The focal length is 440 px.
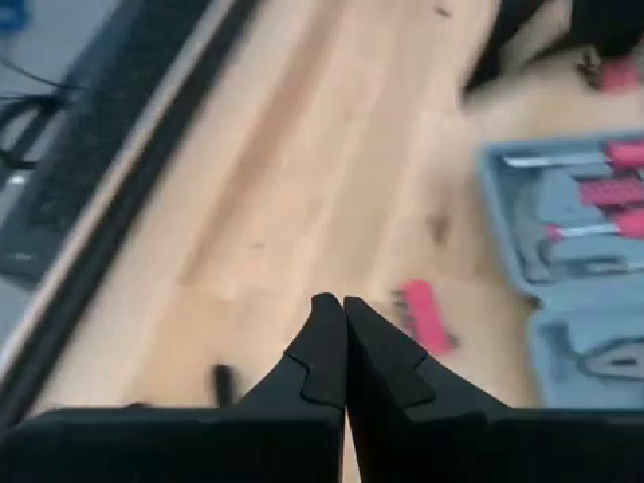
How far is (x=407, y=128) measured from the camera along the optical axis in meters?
0.375

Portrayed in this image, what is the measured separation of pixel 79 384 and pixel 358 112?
303 mm

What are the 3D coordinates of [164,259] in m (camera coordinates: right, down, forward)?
(-0.119, 0.014, 0.323)

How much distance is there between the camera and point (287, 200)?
345 millimetres

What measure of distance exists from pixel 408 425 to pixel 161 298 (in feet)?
0.926

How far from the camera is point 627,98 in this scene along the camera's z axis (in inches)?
15.29

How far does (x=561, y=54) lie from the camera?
0.191 m

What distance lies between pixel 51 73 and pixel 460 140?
156.1 cm

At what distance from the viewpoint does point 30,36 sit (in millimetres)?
1506

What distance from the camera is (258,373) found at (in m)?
0.290

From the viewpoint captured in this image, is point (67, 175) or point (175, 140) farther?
point (67, 175)

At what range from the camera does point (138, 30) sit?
0.711 metres

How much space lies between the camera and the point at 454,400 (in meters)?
0.060

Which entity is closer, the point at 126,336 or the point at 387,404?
the point at 387,404

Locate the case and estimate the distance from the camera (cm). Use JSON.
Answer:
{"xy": [625, 255], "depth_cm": 31.0}

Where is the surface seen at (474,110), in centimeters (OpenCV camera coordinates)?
(13.2, -11.4, 38.3)

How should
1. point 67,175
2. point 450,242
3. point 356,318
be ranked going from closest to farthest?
point 356,318 < point 450,242 < point 67,175

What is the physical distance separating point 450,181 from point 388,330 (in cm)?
29.0
